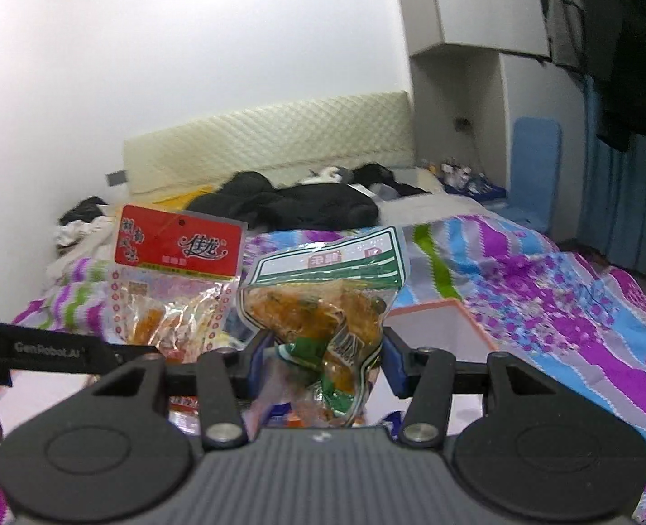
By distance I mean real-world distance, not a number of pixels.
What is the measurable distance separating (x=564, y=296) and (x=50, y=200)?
8.139 ft

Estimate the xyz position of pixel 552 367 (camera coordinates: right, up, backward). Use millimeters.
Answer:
(383, -178, -446)

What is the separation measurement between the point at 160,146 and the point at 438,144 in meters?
1.76

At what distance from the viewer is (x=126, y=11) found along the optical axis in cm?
150.3

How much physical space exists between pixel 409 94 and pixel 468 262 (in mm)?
1542

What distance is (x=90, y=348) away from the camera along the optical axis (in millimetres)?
122

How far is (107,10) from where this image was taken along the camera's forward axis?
4.807 feet

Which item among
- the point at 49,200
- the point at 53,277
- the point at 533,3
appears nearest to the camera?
the point at 53,277

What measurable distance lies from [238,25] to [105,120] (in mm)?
1083

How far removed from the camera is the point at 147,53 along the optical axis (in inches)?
65.07

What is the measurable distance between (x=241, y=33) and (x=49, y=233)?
171.6 centimetres

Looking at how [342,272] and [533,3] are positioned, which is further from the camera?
[533,3]

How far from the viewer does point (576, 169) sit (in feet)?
5.52

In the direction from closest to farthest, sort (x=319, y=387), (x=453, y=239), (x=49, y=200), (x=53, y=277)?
(x=319, y=387), (x=453, y=239), (x=53, y=277), (x=49, y=200)

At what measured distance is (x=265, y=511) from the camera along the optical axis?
0.125ft

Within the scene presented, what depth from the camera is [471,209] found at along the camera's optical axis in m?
1.04

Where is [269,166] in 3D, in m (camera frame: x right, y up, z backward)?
(-0.318, 0.568, -1.930)

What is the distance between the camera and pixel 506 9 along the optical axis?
4.061 ft

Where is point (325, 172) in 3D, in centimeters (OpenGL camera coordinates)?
(1.3, 44.0, -160.3)

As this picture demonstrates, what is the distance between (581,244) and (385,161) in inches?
61.21

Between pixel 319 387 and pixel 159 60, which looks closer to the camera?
pixel 319 387

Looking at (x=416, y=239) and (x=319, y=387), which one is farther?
(x=416, y=239)

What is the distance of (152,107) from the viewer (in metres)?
1.79
